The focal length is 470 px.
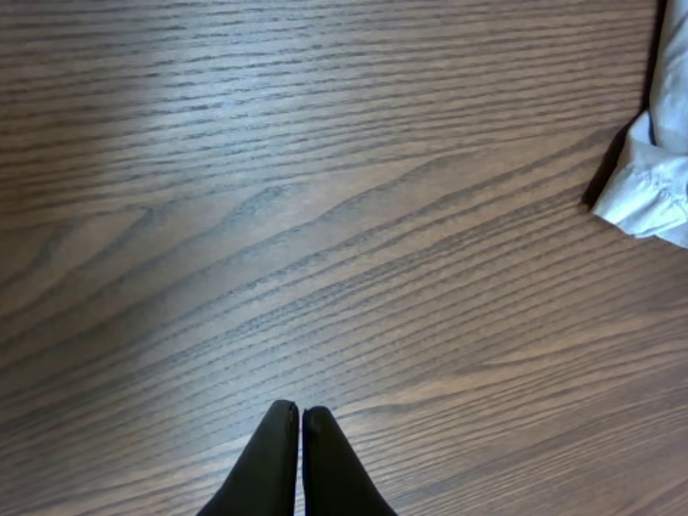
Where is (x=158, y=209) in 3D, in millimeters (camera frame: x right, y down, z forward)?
(-75, -19, 182)

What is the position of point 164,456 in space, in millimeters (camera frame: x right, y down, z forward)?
(-85, 94, 213)

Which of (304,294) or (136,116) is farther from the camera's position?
(304,294)

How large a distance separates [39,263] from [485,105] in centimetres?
20.6

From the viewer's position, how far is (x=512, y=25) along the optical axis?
0.22 metres

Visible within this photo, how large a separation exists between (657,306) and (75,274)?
34.1 cm

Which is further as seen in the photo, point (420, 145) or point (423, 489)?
point (423, 489)

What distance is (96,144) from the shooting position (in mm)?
166

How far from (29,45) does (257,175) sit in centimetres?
9.2

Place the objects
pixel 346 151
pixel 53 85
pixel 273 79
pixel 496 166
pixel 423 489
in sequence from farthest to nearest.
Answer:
1. pixel 423 489
2. pixel 496 166
3. pixel 346 151
4. pixel 273 79
5. pixel 53 85

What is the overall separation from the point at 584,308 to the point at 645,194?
0.240 ft

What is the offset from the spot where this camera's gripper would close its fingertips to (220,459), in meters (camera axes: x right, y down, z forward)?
(-0.052, 0.065, 0.130)

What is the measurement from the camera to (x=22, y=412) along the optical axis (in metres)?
0.18

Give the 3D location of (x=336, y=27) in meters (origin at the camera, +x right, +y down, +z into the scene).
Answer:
(-0.003, -0.094, 0.189)

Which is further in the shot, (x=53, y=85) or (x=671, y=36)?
(x=671, y=36)

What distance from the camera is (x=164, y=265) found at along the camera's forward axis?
18.8cm

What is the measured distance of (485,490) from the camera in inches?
12.06

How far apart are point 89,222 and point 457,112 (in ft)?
0.55

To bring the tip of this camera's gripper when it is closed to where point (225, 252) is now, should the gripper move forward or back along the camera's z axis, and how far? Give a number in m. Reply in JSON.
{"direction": "forward", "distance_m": 0.102}

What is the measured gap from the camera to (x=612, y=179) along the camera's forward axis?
265mm

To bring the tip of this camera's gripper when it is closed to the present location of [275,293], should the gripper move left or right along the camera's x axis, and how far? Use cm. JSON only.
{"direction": "left", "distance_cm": 2.2}

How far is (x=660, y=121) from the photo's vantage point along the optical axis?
0.26m

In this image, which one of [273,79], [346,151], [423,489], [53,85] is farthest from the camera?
[423,489]

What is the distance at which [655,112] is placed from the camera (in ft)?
0.86

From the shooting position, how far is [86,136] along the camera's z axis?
0.17 m

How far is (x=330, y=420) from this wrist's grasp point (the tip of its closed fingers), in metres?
0.01

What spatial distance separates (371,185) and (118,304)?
122 millimetres
